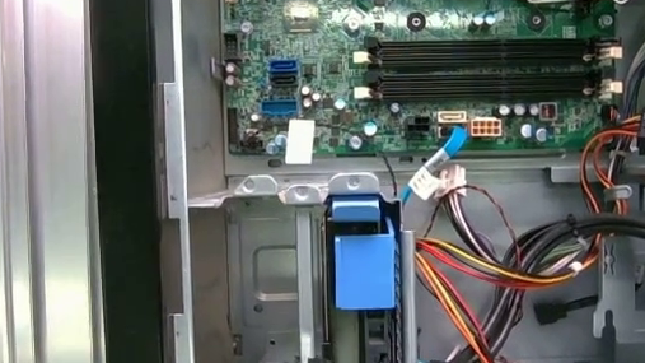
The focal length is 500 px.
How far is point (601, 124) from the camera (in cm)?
31.8
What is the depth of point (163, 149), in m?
0.166
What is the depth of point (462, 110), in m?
0.315
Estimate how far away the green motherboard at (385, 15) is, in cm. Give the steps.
Actual span ≈ 24.4 cm
Edge pixels: (224, 15), (613, 15)
Apparent span = 613 − 224 = 389 px
Distance = focal length × actual span ÷ apparent span = 500 × 24.4 ÷ 389 = 31.4 cm
